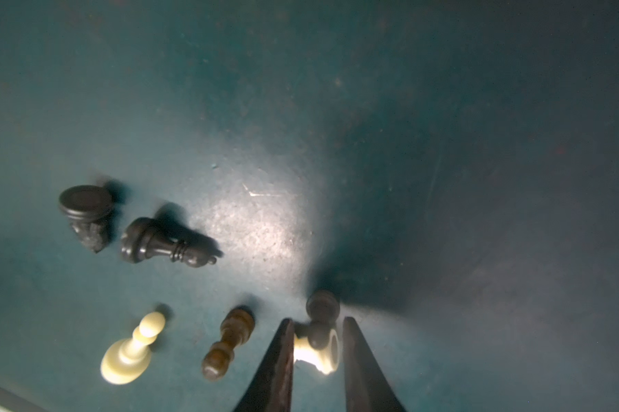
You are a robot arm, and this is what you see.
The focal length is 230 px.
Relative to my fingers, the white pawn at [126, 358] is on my left.
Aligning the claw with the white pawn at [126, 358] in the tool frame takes 3.9in to the left and 1.4in down.
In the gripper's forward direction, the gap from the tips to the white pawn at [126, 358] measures 0.5in.
